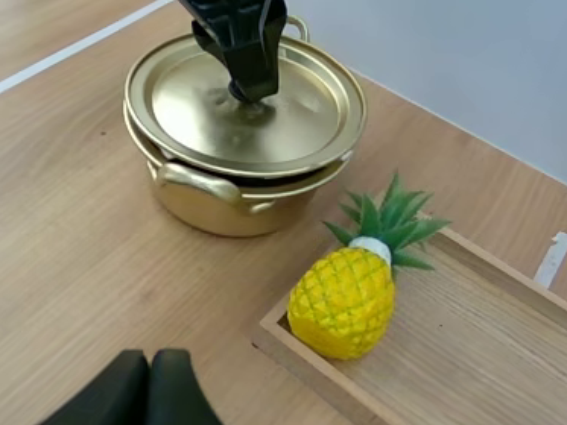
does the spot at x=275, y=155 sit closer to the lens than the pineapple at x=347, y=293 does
No.
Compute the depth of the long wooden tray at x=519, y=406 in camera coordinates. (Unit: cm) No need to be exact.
Around 38 centimetres.
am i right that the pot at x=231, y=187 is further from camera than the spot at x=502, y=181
No.
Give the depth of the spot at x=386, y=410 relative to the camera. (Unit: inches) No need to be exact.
Around 13 inches.
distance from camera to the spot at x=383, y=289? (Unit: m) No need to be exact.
Around 0.35 metres.
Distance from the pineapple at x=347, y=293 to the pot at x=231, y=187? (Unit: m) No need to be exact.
Around 0.09 metres.
